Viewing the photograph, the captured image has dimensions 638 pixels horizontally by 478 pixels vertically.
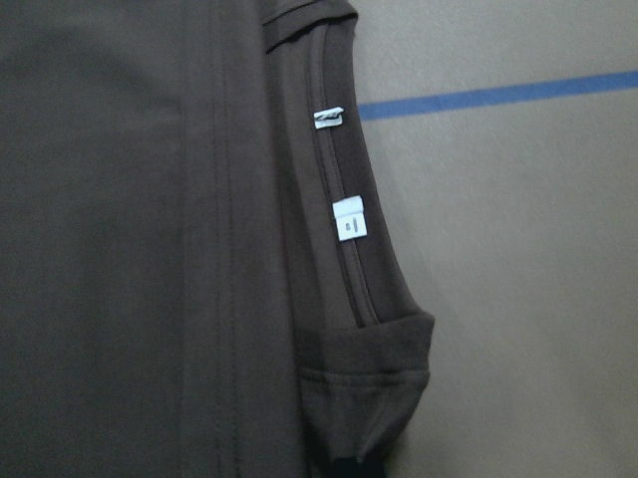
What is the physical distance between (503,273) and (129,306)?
0.162 metres

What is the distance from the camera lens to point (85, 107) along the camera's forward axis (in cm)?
24.2

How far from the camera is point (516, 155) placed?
215 millimetres

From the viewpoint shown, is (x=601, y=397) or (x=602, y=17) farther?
(x=602, y=17)

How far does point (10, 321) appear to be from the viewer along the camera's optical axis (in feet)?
0.666

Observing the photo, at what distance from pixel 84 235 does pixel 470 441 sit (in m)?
0.190

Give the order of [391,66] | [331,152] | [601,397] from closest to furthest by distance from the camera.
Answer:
[601,397] → [331,152] → [391,66]

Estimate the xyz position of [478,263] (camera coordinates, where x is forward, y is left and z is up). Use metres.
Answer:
(0.196, -0.067, -0.011)

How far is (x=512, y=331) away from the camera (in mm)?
185

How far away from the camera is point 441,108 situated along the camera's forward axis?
0.226 meters

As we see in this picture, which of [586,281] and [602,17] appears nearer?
[586,281]

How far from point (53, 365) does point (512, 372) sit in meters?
0.189

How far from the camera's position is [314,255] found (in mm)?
202

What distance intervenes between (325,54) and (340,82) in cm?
1.9

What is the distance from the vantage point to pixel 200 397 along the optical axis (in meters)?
0.180

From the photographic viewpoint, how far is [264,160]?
21.1 cm

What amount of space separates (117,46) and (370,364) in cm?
21.4

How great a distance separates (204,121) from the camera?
0.746 ft

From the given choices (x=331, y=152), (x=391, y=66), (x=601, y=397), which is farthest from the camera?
(x=391, y=66)

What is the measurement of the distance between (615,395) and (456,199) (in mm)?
98

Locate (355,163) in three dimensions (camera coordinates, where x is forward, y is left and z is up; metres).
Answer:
(0.211, -0.016, 0.034)

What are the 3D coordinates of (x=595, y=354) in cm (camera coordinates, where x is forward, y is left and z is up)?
(18.0, -10.8, -4.6)

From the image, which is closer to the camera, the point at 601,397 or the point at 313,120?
the point at 601,397
